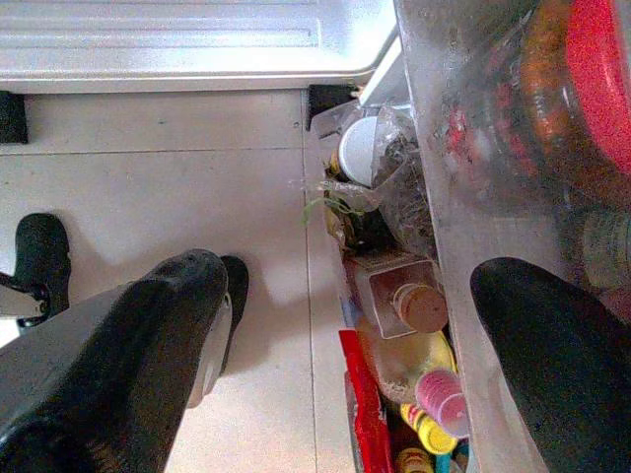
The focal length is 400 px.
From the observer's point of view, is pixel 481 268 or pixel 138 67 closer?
pixel 481 268

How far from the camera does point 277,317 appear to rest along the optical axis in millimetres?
645

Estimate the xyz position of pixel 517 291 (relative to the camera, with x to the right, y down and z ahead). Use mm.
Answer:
(42, 12, 83)

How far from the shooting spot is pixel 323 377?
0.656m

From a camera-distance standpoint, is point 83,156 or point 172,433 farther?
point 83,156

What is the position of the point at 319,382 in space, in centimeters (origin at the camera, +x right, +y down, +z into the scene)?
(0.7, 24.8, 65.5)

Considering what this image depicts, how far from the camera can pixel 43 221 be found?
23.27 inches

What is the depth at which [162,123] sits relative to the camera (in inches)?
23.66

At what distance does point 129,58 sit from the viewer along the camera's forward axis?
1.773ft

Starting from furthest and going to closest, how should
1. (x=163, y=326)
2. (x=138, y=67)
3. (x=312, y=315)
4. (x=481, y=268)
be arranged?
1. (x=312, y=315)
2. (x=138, y=67)
3. (x=481, y=268)
4. (x=163, y=326)

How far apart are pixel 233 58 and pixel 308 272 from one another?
1.100 feet

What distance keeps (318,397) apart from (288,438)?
83 mm

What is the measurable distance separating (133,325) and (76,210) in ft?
2.072

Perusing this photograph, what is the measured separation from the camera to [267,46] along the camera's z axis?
0.551 m

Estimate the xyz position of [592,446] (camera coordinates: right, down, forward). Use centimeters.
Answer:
(4.4, 3.4, 6.3)

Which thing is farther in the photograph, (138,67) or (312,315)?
(312,315)

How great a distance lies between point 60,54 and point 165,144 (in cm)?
17.0

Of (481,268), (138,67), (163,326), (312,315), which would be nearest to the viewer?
(163,326)

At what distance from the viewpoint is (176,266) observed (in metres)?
0.086

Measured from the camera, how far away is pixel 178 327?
73mm

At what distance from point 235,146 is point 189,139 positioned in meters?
0.069

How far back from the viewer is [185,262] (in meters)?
0.090

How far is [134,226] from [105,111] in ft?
0.571
